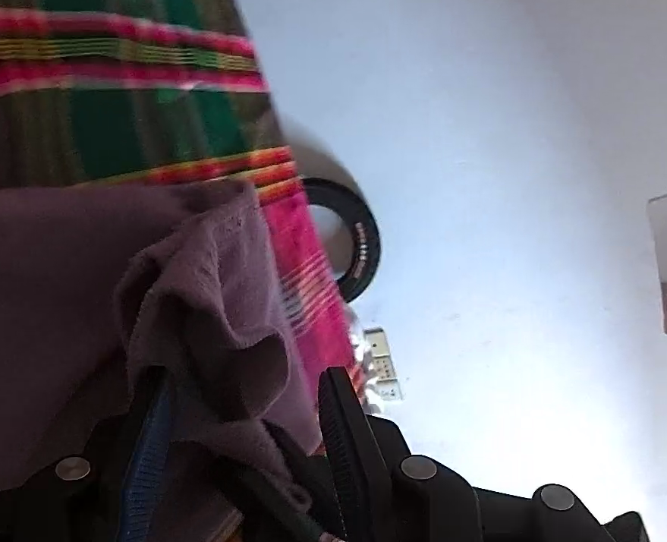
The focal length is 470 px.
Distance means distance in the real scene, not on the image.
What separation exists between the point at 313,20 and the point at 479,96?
0.54 meters

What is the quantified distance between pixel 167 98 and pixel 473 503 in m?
0.20

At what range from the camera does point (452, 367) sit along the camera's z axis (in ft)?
4.81

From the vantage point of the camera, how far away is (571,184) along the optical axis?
1175 mm

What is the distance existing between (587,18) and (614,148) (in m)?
0.36

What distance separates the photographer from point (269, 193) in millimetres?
264

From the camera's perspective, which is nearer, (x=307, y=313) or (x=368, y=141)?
(x=307, y=313)

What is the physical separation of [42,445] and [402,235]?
133.8 cm

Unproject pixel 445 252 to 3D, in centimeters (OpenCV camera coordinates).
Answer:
(33.3, -5.3, 137.0)

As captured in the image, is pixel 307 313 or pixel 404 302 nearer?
pixel 307 313

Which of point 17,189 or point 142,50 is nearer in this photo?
point 17,189

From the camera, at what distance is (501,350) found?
4.559 ft

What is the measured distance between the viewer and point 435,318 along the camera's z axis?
144.1cm

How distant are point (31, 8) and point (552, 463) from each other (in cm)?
176.4

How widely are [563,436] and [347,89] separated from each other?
1316 mm

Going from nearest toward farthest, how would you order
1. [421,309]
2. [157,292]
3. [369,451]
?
[369,451], [157,292], [421,309]

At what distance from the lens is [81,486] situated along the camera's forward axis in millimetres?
68

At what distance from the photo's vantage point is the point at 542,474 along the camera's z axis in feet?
4.81

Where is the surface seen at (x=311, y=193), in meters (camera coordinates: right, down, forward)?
(-0.063, -0.229, 1.388)

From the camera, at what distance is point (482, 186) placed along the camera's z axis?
1275mm

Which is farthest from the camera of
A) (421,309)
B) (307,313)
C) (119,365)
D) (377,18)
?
(421,309)

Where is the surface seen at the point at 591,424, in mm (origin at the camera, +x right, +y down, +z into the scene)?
(879, 504, 1339)

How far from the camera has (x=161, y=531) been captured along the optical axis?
13.5cm
